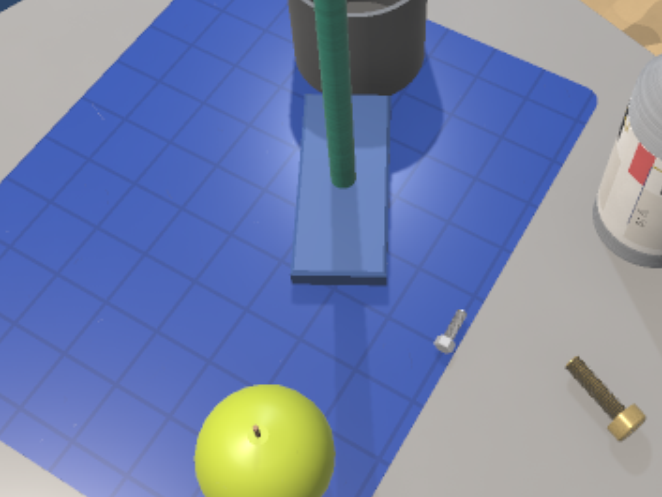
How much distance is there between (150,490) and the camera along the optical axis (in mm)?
482

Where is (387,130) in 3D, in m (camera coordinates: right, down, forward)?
(0.034, -0.071, 0.562)

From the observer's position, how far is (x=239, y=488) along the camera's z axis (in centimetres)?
42.6

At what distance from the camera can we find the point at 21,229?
1.834 ft

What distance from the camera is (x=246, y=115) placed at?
59.1 cm

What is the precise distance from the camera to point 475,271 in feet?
1.739

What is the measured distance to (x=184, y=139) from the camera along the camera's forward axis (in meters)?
0.584

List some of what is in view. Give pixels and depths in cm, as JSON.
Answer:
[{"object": "bolt", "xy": [606, 400], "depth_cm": 47.8}]

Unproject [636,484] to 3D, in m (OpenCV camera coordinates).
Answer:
(0.152, 0.117, 0.469)

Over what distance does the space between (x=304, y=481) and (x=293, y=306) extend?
0.394 ft

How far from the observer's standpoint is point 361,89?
1.904ft

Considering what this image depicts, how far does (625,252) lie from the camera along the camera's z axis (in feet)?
1.713
